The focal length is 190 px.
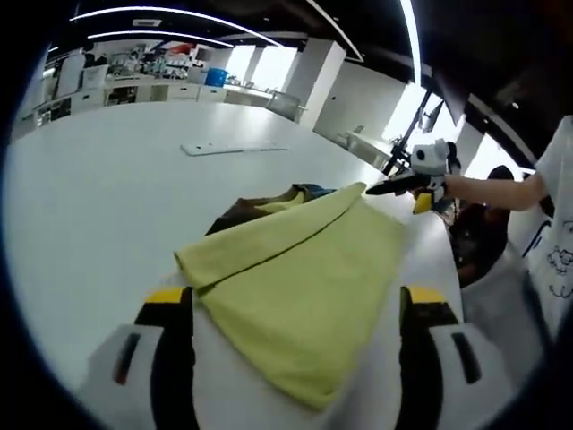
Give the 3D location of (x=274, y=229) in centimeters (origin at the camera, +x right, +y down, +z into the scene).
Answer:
(-2.2, 2.2, 20.7)

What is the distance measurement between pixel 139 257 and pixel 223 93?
8.182 feet

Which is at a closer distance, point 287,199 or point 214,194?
point 214,194

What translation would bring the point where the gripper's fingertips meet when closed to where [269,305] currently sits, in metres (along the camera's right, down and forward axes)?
(-0.018, 0.028, 0.016)

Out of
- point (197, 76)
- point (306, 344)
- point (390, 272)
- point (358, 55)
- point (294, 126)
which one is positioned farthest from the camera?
point (358, 55)

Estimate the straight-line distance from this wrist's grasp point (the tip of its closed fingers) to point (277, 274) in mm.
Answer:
49

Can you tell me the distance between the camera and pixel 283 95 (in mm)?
2633

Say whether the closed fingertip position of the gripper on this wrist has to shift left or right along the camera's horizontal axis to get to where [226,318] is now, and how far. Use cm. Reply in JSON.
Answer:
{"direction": "left", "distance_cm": 4.7}

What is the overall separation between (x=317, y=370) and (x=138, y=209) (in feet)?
0.779

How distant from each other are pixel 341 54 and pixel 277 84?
6.892ft

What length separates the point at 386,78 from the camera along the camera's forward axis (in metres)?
3.682

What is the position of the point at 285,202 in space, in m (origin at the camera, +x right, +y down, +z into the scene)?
(-0.014, -0.010, 0.275)

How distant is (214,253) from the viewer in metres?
0.152

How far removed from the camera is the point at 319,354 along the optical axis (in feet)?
0.382

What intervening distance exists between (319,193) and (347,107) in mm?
5171

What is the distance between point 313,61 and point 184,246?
4.813 meters

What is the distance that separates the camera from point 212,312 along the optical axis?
114mm

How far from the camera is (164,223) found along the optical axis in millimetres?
164

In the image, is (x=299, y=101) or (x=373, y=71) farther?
(x=373, y=71)

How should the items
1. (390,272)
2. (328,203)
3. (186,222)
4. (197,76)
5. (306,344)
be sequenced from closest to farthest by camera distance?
(306,344), (186,222), (390,272), (328,203), (197,76)

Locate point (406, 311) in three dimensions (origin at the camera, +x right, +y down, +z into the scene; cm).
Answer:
(6.1, 5.5, 7.8)

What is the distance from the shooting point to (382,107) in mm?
4030

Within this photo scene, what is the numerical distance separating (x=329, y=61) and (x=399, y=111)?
7.059 feet

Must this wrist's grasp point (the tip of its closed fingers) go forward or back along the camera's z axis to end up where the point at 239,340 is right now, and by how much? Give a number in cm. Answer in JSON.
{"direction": "back", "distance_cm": 1.9}

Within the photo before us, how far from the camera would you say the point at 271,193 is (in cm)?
29.1

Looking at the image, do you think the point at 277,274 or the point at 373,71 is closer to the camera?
the point at 277,274

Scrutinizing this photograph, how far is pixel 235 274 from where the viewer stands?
0.492 ft
